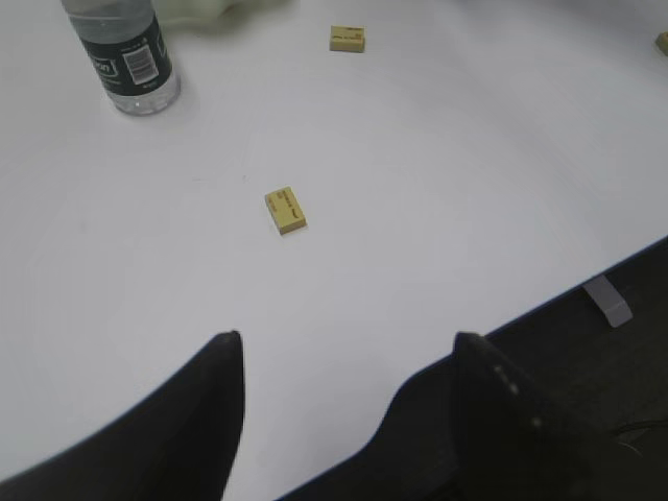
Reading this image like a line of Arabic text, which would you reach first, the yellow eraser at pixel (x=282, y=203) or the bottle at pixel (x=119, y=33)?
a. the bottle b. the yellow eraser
b.

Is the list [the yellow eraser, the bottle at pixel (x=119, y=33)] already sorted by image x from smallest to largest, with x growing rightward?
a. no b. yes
a.

